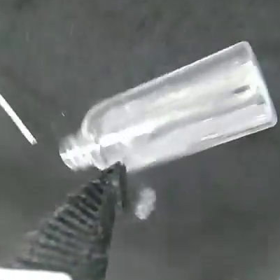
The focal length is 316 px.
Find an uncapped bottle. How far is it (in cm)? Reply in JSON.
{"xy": [170, 108], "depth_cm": 18.6}
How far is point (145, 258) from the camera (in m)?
0.242
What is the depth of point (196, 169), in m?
0.203
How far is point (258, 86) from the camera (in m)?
0.175
